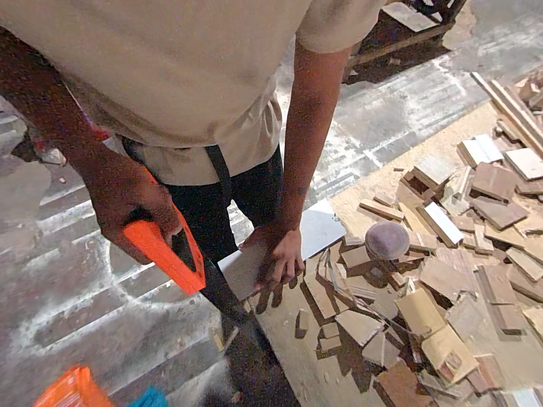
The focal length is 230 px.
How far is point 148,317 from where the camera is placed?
1.157 metres

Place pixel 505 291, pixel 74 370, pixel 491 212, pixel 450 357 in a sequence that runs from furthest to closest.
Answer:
pixel 74 370 → pixel 491 212 → pixel 505 291 → pixel 450 357

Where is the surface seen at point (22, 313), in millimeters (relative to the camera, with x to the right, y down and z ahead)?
(-1263, 556, 1157)

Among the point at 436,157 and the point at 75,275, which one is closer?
the point at 436,157

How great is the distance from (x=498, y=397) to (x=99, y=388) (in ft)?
4.562

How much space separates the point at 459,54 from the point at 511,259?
8.052ft

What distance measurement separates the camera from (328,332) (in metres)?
0.442

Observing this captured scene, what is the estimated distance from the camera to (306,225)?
0.545 m

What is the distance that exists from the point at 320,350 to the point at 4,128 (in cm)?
244.2

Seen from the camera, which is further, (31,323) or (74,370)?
(31,323)

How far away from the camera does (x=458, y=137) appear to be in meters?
0.622

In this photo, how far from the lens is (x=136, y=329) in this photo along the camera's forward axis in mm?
1129

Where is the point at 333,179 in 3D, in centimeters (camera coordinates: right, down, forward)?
(41.6, -16.1, 153.3)

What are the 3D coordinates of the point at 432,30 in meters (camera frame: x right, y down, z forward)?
(1.404, -1.502, 1.986)

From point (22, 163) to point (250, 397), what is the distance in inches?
78.02

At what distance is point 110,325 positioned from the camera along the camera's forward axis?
1137mm

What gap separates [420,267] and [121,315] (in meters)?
1.337

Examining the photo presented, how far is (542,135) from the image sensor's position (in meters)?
0.585

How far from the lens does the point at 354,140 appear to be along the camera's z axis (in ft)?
5.449

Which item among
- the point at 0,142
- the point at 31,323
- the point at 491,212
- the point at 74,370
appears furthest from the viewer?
the point at 0,142

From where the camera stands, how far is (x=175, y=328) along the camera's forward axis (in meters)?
1.133

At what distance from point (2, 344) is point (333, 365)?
1609mm

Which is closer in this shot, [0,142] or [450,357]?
[450,357]
